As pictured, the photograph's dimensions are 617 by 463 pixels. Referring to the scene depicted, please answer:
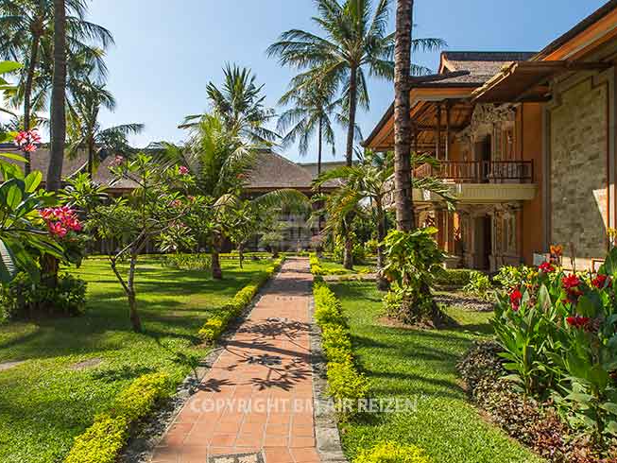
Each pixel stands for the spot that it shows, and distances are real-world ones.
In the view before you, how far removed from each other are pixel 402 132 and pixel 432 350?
171 inches

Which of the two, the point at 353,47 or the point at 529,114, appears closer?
the point at 529,114

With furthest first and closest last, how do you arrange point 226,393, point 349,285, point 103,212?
point 349,285
point 103,212
point 226,393

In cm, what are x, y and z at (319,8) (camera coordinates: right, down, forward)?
(43, -874, 1754)

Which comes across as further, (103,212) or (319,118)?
(319,118)

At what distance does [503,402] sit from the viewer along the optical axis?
416 cm

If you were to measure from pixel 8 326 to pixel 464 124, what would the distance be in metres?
17.0

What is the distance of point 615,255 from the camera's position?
169 inches

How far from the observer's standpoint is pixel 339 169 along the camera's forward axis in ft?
37.8

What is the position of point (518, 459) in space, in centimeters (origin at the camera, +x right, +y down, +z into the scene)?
(156, 170, 338)

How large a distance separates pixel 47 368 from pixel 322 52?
615 inches

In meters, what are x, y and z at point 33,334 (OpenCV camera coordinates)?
(-4.57, 1.72, 7.28)

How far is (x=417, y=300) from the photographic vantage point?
798 cm

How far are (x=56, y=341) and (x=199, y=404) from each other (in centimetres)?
374

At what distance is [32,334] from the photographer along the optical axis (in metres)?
7.33

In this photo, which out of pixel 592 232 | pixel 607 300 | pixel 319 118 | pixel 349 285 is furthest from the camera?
pixel 319 118

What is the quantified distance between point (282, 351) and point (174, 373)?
1661 millimetres

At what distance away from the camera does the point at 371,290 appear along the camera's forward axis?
480 inches

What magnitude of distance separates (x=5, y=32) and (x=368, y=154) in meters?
14.6

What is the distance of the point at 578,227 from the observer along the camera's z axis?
11.3 m

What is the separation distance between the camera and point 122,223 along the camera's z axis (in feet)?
22.9

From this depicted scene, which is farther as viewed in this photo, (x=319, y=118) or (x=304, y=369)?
(x=319, y=118)

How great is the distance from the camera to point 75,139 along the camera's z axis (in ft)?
74.7
